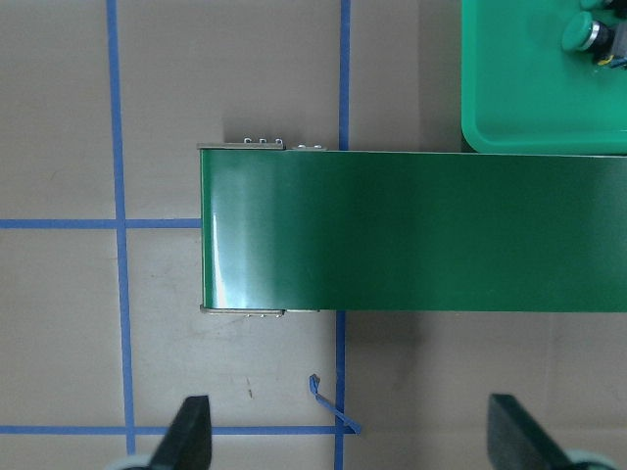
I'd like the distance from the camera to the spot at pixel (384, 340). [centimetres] 51.1 cm.
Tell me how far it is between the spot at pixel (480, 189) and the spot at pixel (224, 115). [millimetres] 269 mm.
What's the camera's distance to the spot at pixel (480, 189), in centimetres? 42.0 cm.
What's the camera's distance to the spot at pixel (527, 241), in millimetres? 427 mm.
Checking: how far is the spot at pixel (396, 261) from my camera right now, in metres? 0.426 m.
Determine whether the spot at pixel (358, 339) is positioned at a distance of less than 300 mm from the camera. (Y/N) N.
